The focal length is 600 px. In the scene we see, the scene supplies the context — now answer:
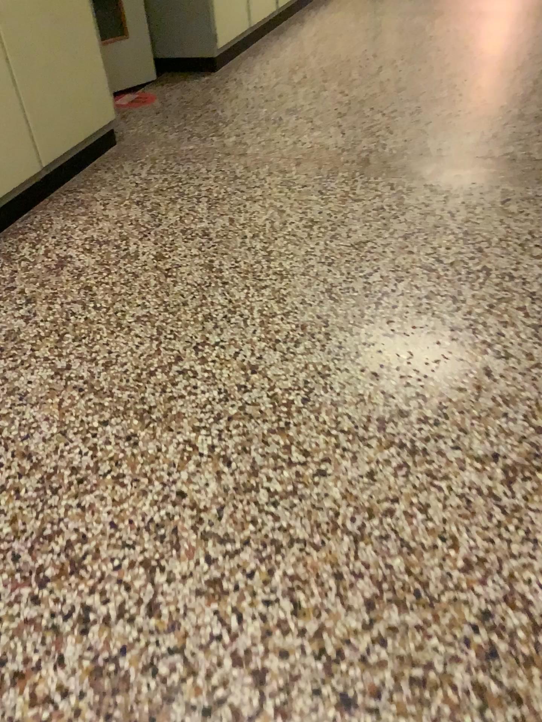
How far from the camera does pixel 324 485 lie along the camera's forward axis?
55.9 inches

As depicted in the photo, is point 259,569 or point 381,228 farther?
point 381,228

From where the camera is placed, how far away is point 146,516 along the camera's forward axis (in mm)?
1387

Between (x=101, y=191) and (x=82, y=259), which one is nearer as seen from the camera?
(x=82, y=259)

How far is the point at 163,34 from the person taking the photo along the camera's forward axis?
13.2 ft

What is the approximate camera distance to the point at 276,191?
2.66 m

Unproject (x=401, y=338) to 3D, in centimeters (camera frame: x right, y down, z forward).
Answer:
(40, -5, 181)

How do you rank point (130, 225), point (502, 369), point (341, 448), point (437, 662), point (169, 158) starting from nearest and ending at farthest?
point (437, 662) → point (341, 448) → point (502, 369) → point (130, 225) → point (169, 158)

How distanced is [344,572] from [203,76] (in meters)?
3.79

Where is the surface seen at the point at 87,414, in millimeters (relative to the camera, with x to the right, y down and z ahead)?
(-503, 170, 1653)

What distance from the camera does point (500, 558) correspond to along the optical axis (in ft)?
4.04

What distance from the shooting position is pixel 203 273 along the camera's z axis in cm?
218

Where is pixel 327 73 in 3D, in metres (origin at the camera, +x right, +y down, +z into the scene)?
(0.39, -1.89, 4.03)

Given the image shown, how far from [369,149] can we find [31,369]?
1992mm

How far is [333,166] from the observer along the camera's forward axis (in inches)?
112

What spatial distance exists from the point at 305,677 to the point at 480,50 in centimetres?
440

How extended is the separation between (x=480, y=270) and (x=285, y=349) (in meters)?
0.77

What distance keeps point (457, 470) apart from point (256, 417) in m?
0.53

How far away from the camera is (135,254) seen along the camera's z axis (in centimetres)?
232

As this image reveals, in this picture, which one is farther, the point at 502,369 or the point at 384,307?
the point at 384,307

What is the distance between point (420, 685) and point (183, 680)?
0.43 meters

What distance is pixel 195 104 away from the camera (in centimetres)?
370

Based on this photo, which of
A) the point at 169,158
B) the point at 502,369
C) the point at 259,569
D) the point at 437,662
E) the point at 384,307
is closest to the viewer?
the point at 437,662
